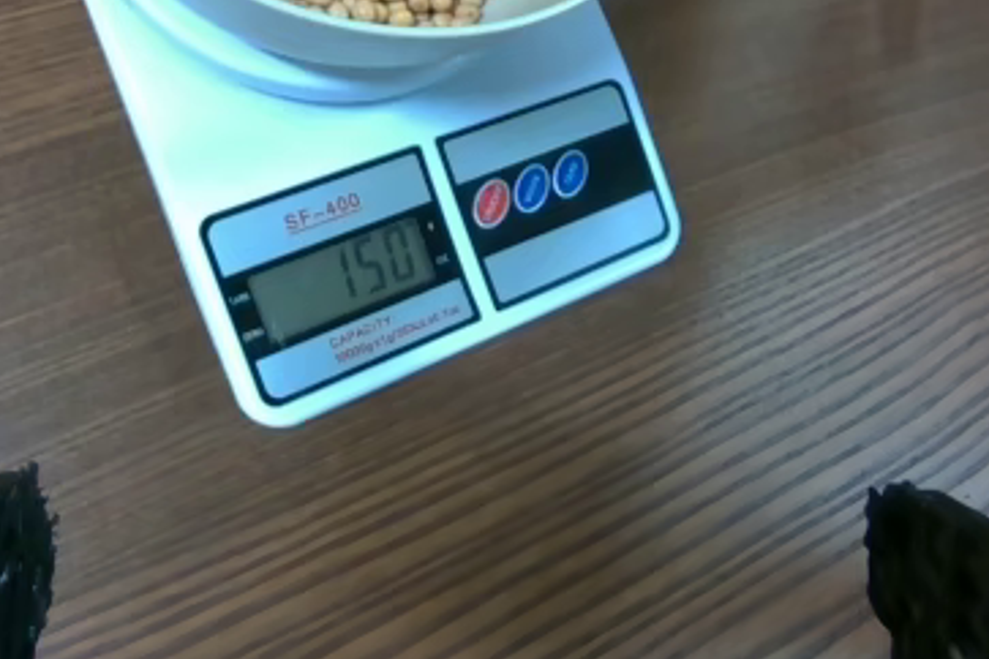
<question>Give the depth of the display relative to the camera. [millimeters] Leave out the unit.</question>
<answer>257</answer>
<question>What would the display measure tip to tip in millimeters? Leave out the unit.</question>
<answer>51</answer>
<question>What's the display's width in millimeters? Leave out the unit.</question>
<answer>20</answer>
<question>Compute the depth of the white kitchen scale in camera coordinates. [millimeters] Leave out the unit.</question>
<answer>263</answer>
